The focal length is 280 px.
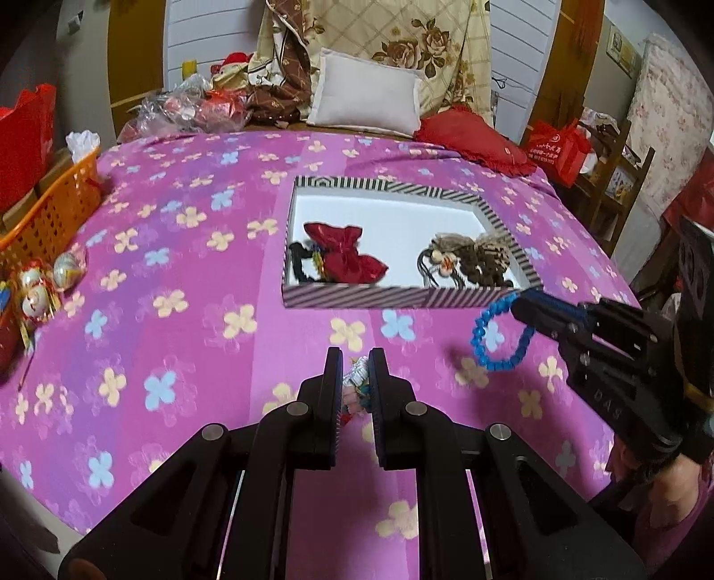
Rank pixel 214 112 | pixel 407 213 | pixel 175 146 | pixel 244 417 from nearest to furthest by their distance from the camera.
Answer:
pixel 244 417
pixel 407 213
pixel 175 146
pixel 214 112

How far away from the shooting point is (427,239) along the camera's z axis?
1.272ft

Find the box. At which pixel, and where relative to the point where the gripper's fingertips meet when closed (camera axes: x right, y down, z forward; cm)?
(402, 297), offset (5.1, -2.9, 14.9)

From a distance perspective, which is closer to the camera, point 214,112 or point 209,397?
point 209,397

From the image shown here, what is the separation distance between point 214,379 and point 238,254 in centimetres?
16.3

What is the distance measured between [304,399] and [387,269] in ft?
0.799

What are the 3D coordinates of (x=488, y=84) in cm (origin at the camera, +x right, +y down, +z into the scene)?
(55.6, -85.0, 78.4)

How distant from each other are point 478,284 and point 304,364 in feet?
0.799

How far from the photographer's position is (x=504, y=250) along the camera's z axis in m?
0.357

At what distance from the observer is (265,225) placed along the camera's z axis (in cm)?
36.2

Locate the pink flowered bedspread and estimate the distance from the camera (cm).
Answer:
[179,268], 29.0 cm

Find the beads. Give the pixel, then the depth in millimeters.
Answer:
[500, 337], 289 millimeters

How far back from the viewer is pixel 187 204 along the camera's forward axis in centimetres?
37.6

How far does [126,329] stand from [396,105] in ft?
3.338

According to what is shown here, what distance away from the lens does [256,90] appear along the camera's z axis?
72.1 centimetres

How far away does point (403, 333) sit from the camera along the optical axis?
0.276m

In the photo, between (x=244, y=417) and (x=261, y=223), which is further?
(x=261, y=223)

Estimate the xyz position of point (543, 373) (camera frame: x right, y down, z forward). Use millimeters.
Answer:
(227, 97, 261)

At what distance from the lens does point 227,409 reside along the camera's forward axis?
199 millimetres

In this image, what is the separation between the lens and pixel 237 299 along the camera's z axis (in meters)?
0.275

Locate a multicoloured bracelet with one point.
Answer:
(357, 379)
